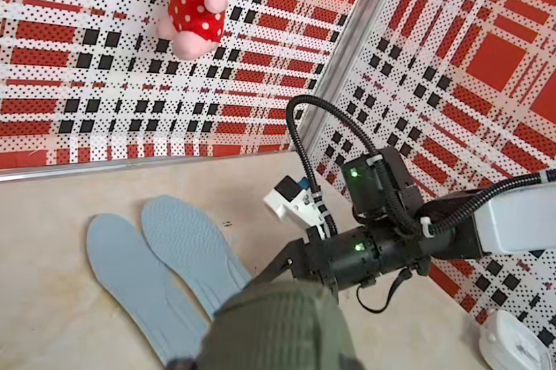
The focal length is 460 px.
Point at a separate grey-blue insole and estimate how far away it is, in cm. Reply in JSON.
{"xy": [129, 270], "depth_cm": 50.7}
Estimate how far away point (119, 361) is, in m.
0.422
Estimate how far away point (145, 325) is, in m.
0.458
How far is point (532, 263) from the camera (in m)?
0.711
